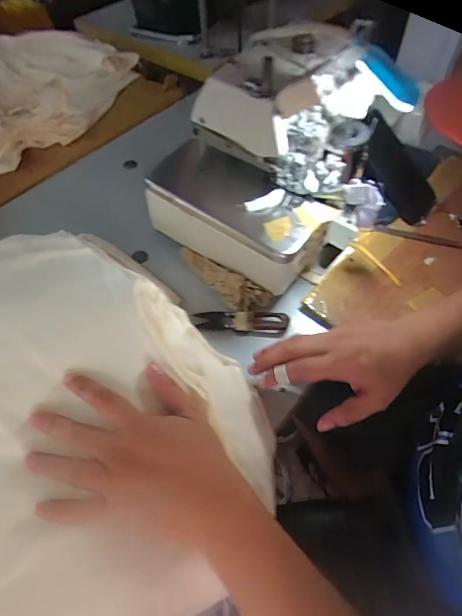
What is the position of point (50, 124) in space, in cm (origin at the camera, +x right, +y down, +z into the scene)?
(-32.8, -33.3, 68.9)

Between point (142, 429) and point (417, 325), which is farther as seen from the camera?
point (417, 325)

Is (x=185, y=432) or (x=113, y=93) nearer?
(x=185, y=432)

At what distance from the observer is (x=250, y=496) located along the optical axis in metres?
0.309

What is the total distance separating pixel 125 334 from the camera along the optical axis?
0.365m

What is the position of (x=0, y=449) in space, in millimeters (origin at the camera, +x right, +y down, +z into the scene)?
(-192, 118, 315)

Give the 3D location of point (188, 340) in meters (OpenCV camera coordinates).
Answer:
(-0.045, 0.035, 0.403)

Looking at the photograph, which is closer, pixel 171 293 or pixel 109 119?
pixel 171 293

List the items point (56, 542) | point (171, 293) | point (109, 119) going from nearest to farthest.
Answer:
point (56, 542)
point (171, 293)
point (109, 119)

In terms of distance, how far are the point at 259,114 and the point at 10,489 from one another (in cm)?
46.1

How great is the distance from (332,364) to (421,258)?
0.262 m

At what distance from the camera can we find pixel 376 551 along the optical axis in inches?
18.89

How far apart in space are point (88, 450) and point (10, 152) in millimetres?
571

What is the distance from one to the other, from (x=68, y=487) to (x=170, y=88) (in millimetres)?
737

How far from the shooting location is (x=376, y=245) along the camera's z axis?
0.526 m

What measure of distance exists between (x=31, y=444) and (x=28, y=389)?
0.049 meters

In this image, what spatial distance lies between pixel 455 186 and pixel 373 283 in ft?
0.854

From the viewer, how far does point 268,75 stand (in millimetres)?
365

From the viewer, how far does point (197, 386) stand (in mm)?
366

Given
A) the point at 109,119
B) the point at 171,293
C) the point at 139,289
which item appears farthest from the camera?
the point at 109,119

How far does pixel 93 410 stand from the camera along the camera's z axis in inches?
12.75

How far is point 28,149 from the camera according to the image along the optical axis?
69.1 centimetres

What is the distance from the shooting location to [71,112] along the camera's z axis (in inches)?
27.61
